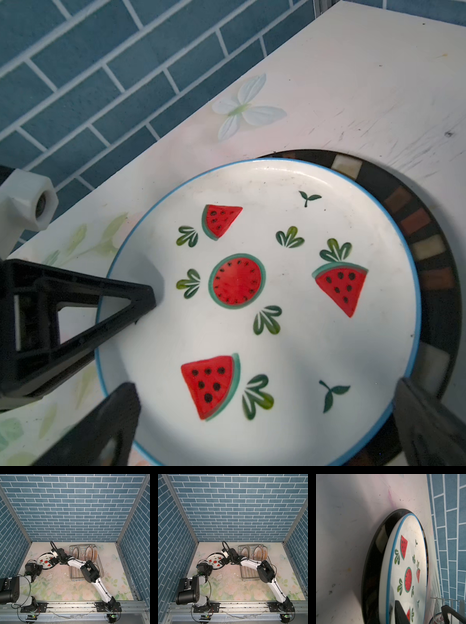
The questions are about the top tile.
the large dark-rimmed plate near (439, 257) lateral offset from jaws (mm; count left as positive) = -109
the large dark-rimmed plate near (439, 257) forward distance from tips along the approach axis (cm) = 7.5
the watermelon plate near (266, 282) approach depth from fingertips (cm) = 9.3
